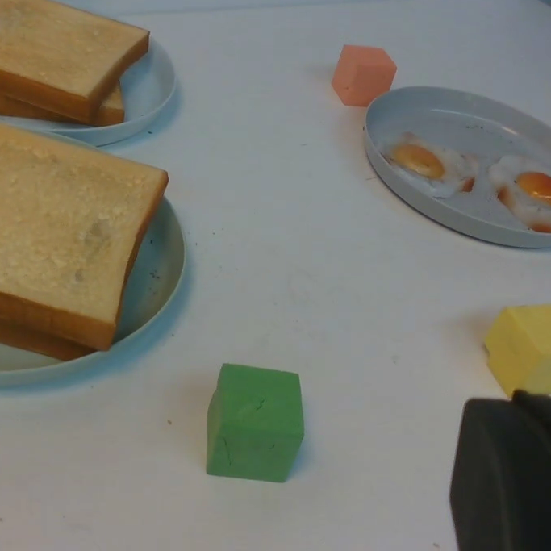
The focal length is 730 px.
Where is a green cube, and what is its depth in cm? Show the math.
Position in the image: (253, 423)
Edges: (249, 479), (262, 368)
Span in the image = sqrt((262 - 249)^2 + (479 - 368)^2) = 112 px
Real span ≈ 4.7 cm
Distance from the camera = focal length * real span / span in the image = 730 * 4.7 / 112 = 30.6 cm
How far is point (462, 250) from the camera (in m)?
0.47
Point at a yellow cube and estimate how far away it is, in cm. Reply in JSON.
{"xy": [536, 348], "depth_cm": 35.9}
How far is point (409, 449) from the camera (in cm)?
33.9
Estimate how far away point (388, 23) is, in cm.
74.8
